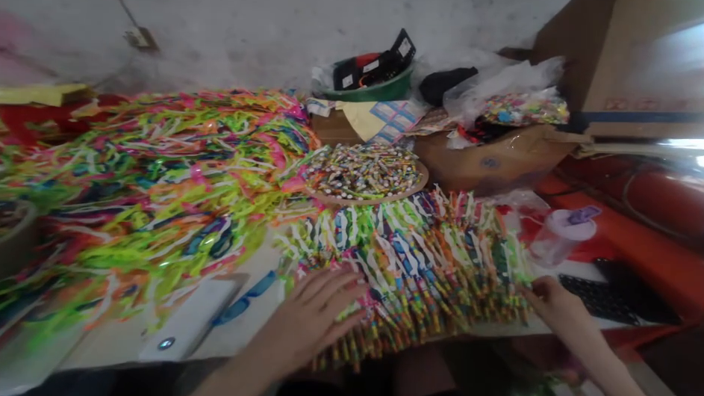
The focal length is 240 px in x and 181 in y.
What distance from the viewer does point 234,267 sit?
644mm

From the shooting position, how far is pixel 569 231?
0.418 meters

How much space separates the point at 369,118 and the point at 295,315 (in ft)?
2.328

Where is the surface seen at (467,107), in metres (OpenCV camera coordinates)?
(0.310, -0.324, 0.558)

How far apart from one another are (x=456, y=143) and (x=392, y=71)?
36.5 cm

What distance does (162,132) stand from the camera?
94.9 cm

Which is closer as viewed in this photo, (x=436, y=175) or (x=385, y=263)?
(x=385, y=263)

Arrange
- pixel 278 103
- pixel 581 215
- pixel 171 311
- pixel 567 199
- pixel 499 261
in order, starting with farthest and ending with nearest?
1. pixel 278 103
2. pixel 567 199
3. pixel 171 311
4. pixel 499 261
5. pixel 581 215

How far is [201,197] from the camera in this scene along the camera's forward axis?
2.348ft

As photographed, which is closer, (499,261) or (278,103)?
(499,261)

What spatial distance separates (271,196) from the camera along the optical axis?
0.787 m

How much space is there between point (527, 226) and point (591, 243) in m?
0.165

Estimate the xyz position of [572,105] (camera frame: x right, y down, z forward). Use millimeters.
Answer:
(654, -362, 552)

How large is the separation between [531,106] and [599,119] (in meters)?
0.261

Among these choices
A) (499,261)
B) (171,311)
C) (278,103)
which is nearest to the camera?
(499,261)

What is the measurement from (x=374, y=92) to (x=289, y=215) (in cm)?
56.4

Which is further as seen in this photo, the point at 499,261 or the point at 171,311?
the point at 171,311

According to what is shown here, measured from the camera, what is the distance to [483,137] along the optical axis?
0.573m

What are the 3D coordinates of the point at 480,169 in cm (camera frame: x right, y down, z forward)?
(35.3, -10.2, 58.8)

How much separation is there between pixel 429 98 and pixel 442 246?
2.176 ft

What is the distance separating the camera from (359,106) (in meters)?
0.733

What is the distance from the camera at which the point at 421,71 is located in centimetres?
77.8

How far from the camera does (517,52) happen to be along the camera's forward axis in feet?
2.872
